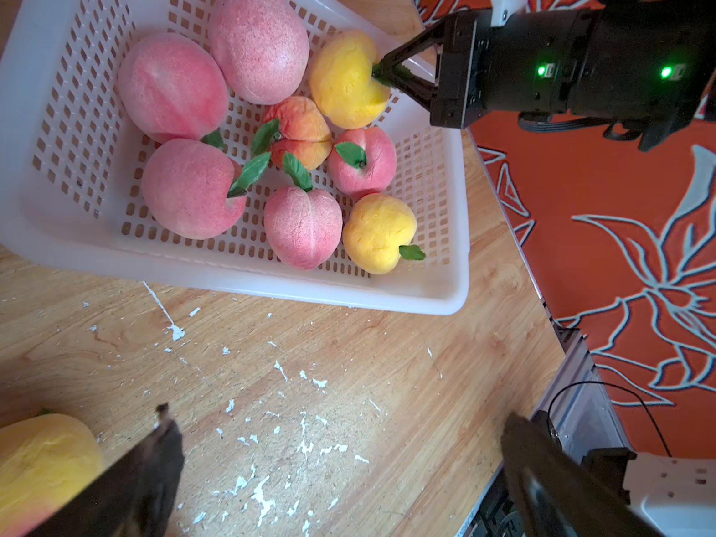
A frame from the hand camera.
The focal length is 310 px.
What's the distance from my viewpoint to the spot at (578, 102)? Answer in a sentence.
The spot at (578, 102) has a depth from the camera of 21.3 centimetres.

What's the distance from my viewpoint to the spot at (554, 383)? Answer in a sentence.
The spot at (554, 383) has a depth from the camera of 55.8 centimetres.

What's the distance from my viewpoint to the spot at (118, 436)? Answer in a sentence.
The spot at (118, 436) has a depth from the camera of 21.6 centimetres.

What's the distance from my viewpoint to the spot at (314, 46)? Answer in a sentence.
The spot at (314, 46) has a depth from the camera of 29.0 centimetres.

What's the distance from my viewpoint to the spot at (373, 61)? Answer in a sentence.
The spot at (373, 61) has a depth from the camera of 28.4 centimetres.

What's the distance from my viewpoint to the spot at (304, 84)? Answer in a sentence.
The spot at (304, 84) has a depth from the camera of 30.1 centimetres.

